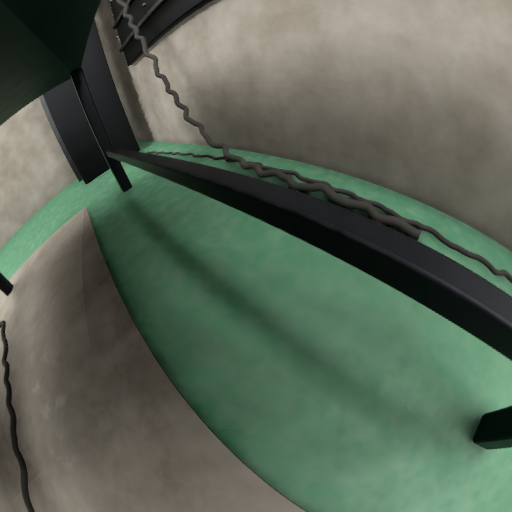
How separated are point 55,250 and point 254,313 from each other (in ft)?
3.420

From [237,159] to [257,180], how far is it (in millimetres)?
657

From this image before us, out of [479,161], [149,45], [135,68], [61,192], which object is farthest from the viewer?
[61,192]

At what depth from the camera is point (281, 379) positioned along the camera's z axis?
12.77 inches

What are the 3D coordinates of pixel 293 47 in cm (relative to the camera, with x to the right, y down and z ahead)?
(12.1, -67.5, 48.4)

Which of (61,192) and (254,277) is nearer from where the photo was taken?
(254,277)

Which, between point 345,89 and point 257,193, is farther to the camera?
point 345,89

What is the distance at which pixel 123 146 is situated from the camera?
4.953ft

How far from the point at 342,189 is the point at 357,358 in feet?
1.612

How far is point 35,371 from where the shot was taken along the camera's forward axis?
0.350 m

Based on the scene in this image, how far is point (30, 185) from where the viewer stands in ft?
4.549

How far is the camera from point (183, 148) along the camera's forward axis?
1296mm

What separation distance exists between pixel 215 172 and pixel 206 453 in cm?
42.7

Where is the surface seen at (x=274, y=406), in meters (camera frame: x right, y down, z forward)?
(0.029, 0.239, 0.295)

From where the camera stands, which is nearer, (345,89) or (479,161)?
(479,161)

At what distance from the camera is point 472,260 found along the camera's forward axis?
377 millimetres

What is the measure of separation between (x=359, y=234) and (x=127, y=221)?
0.857 m

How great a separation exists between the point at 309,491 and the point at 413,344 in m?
0.303

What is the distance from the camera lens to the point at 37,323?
18.62 inches

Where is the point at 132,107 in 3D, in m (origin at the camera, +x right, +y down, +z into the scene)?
(-1.223, -1.470, 1.607)

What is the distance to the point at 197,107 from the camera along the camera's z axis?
3.355 ft

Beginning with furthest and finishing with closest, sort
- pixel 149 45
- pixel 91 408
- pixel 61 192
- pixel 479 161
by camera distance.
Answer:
pixel 61 192
pixel 149 45
pixel 479 161
pixel 91 408

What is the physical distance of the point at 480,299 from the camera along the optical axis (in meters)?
0.100
